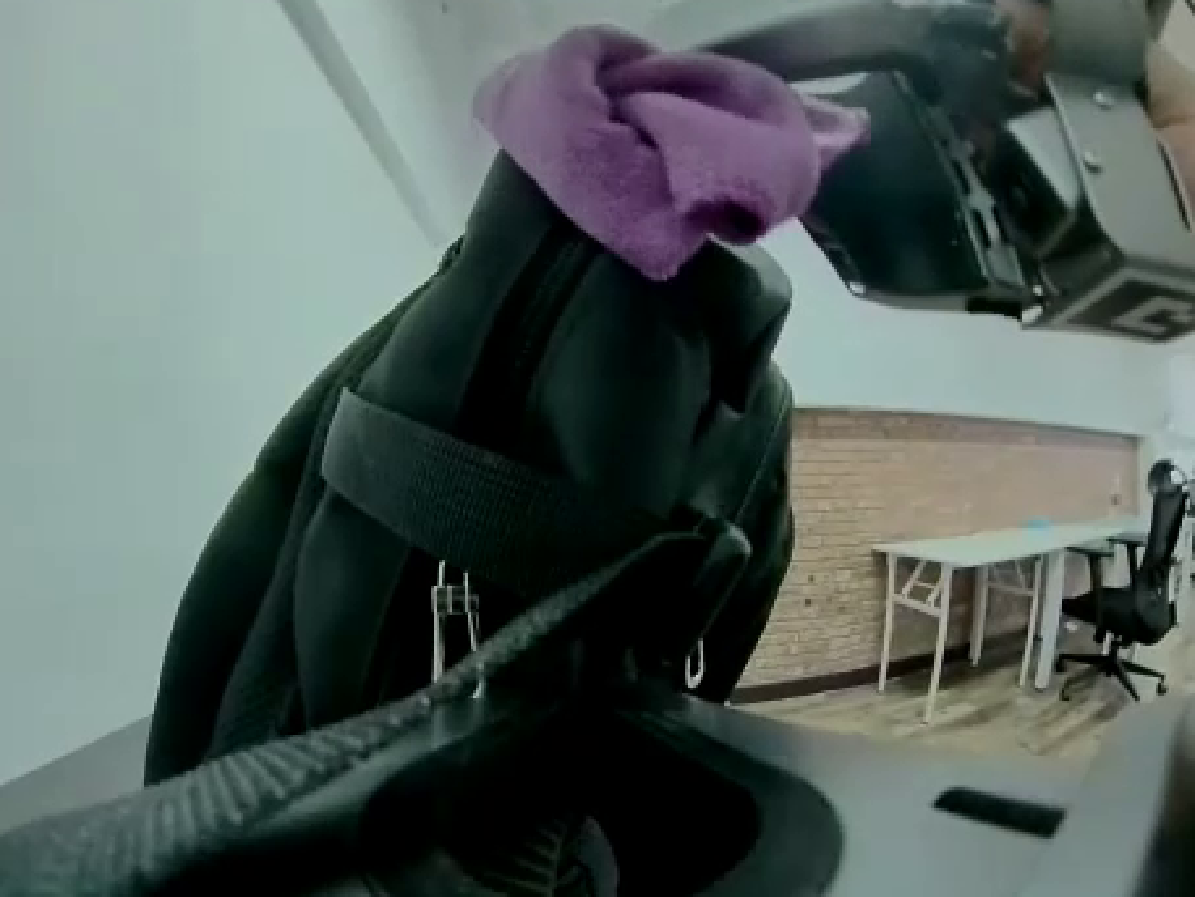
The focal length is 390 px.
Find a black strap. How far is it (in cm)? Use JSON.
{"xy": [529, 529], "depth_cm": 8.6}
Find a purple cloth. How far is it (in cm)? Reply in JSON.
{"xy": [662, 152], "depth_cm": 7.0}
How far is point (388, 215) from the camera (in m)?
1.068
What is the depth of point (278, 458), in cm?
13.4
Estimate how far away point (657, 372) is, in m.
0.099
